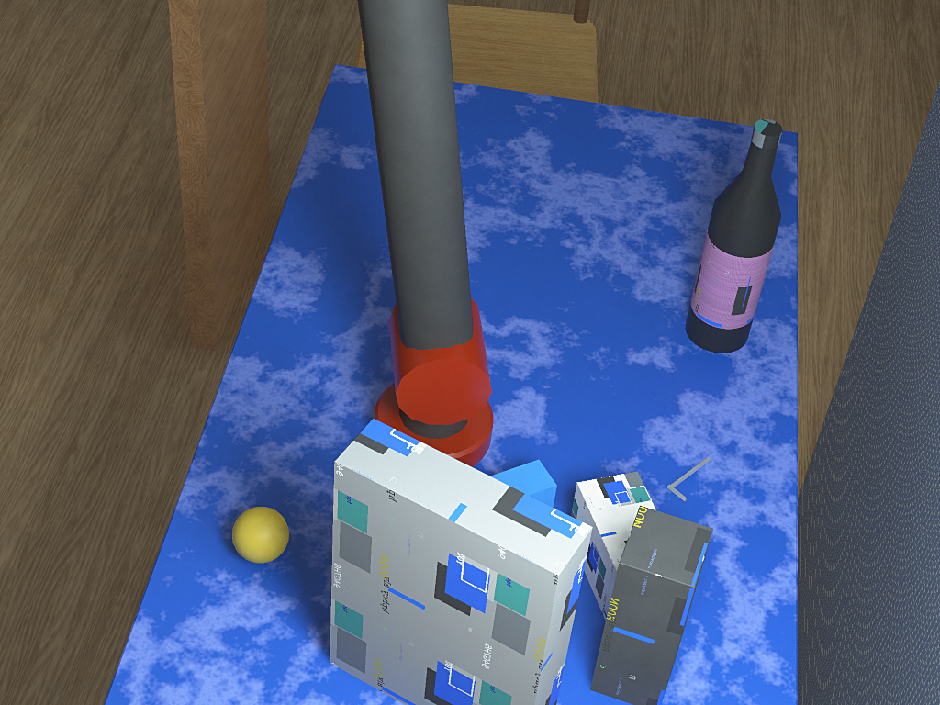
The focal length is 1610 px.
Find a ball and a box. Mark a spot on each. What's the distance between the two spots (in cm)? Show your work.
Ball: at (260, 534), depth ≈ 158.3 cm
Box: at (649, 607), depth ≈ 142.9 cm
Offset in the image plane ≈ 37.0 cm
Depth offset = 158.3 - 142.9 = 15.4 cm
Straight-line distance = √(offset in the image plane² + depth offset²) = √(37.0² + 15.4²) = 40.1 cm
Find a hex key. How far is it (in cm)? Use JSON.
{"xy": [684, 477], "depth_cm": 174.0}
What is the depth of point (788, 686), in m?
1.565
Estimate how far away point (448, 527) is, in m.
1.308
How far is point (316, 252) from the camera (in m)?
1.959
